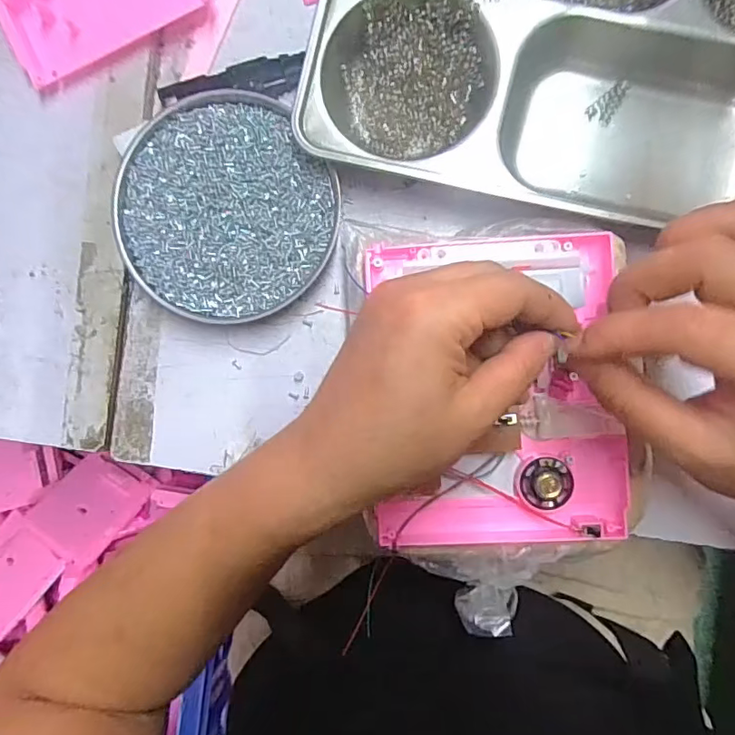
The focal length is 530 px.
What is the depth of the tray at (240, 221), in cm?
32.5
